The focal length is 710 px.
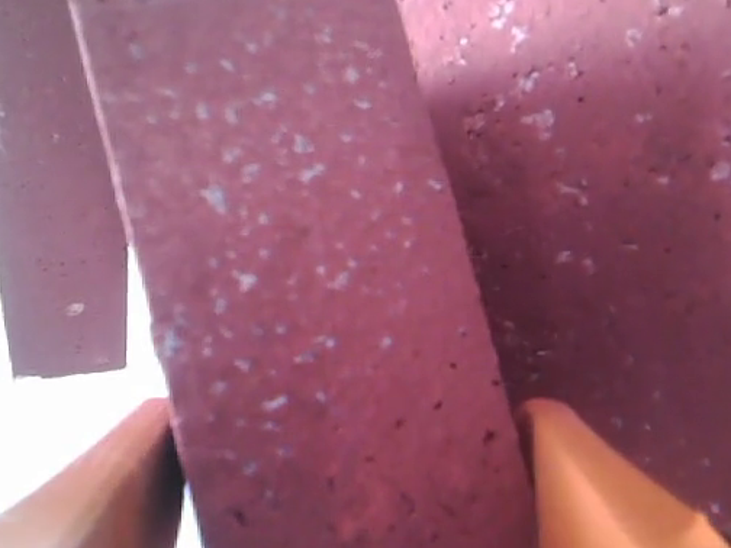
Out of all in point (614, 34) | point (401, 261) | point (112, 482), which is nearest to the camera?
point (112, 482)

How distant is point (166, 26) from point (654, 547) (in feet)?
0.300

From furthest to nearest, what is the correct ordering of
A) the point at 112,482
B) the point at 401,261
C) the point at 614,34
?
the point at 614,34 > the point at 401,261 > the point at 112,482

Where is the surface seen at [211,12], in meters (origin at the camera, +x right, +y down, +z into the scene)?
(-0.023, -0.038, 0.105)

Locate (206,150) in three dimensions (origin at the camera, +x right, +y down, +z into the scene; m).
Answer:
(-0.023, -0.018, 0.102)

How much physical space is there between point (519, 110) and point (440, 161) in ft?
0.156

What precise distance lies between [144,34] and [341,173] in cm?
3.4

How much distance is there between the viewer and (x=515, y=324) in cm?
15.7

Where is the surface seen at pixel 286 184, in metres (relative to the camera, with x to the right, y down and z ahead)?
(-0.012, -0.013, 0.104)

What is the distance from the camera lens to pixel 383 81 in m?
0.110

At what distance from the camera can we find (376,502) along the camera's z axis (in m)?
0.104

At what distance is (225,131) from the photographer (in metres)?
0.103

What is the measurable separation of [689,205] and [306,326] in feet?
0.251

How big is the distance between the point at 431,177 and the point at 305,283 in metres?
0.026

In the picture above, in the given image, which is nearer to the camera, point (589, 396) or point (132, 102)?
point (132, 102)

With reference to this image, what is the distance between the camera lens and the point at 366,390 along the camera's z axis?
10.5 centimetres

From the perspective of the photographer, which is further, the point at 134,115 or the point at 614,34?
the point at 614,34

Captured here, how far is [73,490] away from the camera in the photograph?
0.278 ft

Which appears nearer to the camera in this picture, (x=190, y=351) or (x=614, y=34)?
(x=190, y=351)

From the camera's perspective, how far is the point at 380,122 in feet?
0.358

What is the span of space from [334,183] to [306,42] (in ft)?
0.072

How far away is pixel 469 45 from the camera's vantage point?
156mm

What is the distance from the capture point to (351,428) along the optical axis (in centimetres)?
10.4
